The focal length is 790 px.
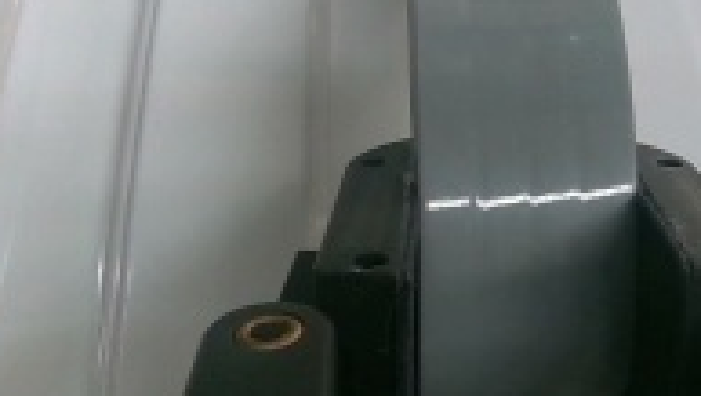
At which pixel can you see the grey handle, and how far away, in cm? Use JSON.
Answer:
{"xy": [513, 38], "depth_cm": 9.0}

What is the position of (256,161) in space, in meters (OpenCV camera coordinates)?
(-0.017, -0.007, 0.147)

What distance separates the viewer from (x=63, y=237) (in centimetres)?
12.6

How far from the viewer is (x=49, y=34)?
151mm

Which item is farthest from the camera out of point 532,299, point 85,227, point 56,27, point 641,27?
point 641,27

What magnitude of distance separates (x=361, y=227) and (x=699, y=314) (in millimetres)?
36

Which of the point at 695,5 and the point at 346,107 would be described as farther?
the point at 695,5

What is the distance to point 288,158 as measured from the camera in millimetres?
150

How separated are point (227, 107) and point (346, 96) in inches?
0.96

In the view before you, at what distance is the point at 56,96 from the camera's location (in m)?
0.142

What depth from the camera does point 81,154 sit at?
0.136 meters

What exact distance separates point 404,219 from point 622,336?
27mm

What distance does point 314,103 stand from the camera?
0.526 ft

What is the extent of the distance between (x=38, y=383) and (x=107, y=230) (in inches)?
1.05

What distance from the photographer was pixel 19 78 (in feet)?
0.468

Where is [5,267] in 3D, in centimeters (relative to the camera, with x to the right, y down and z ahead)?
(-5.0, 1.0, 12.1)

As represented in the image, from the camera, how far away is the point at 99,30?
0.156 meters

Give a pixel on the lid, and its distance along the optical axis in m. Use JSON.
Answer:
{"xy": [30, 110], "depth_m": 0.139}

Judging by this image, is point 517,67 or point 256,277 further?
point 256,277
